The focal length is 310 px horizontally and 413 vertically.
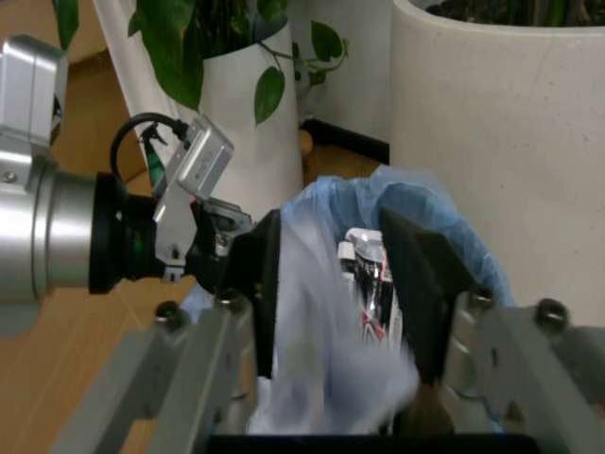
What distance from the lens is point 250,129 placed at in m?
0.82

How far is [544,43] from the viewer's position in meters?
0.26

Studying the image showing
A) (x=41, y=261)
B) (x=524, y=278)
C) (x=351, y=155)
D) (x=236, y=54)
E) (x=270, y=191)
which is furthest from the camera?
(x=351, y=155)

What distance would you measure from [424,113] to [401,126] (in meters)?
0.07

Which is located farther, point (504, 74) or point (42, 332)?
point (42, 332)

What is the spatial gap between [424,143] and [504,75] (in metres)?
0.11

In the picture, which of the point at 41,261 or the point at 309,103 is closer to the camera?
the point at 41,261

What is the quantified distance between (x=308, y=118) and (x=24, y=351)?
108.9cm

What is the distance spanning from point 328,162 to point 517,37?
93.3cm

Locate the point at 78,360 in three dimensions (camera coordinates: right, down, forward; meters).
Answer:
(-0.556, 0.246, 0.761)

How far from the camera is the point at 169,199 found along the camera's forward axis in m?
0.24

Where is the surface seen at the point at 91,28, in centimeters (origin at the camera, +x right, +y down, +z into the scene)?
(-71.8, -51.9, 103.9)

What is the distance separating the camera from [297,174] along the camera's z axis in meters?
1.01

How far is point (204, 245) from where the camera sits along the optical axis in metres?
0.27

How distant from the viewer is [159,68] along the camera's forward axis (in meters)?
0.64

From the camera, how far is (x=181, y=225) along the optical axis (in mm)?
253

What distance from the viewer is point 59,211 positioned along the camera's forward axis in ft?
0.69
